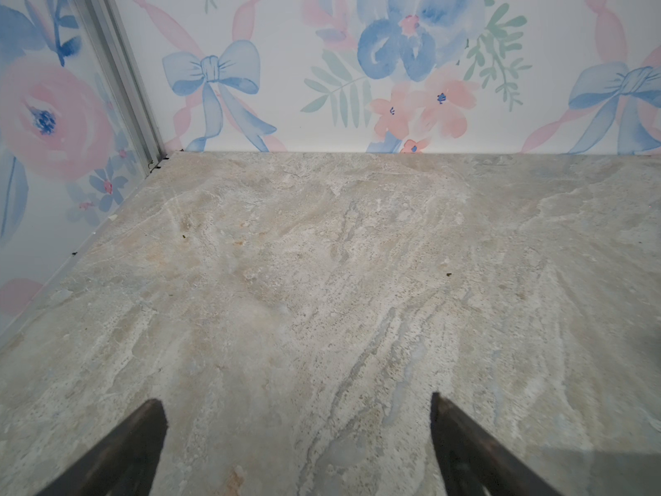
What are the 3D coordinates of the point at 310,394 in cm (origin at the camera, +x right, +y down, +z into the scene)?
(-1.4, 8.8, 17.8)

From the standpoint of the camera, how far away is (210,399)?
6.76 inches

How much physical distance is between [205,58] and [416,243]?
14.40 inches

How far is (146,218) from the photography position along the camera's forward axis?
1.025 ft

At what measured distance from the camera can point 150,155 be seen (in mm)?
421

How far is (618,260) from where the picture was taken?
275 millimetres

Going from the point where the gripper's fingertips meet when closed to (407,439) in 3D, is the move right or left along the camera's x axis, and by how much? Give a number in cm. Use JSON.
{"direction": "right", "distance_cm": 5.3}

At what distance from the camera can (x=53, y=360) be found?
0.607 ft

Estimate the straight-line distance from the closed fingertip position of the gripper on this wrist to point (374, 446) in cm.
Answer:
9.1

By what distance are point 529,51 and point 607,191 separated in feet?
0.598

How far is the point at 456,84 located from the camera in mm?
393

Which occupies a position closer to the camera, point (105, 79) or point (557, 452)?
point (557, 452)

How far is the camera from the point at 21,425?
0.154m

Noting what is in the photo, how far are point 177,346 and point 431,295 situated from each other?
8.03 inches

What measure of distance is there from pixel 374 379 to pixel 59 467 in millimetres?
193

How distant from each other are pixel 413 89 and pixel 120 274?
41.4 centimetres

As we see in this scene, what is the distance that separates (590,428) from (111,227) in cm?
44.1

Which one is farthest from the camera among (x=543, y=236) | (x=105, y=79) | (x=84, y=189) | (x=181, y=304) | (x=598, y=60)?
(x=598, y=60)

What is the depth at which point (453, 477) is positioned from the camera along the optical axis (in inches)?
3.39

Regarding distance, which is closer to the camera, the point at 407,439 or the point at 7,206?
the point at 407,439

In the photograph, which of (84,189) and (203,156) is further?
(203,156)

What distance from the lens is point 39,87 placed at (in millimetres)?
267

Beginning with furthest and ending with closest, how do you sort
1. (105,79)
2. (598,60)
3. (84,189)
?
(598,60), (105,79), (84,189)

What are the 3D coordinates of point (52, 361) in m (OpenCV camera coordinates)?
(-0.209, 0.080, 0.184)

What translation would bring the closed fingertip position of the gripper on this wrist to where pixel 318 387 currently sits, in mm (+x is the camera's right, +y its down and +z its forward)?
(2, 34, 87)

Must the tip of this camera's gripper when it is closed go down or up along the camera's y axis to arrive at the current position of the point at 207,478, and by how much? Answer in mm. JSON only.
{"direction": "down", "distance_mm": 66}

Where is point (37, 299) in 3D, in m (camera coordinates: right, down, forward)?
(-0.276, 0.045, 0.230)
